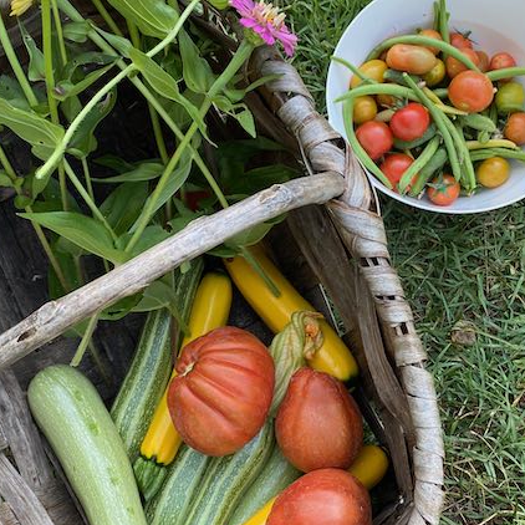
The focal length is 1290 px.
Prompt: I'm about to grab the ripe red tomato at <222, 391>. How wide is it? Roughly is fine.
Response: 84 millimeters

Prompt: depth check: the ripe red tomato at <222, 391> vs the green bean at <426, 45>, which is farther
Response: the green bean

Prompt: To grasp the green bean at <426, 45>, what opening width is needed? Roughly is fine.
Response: 7 millimeters

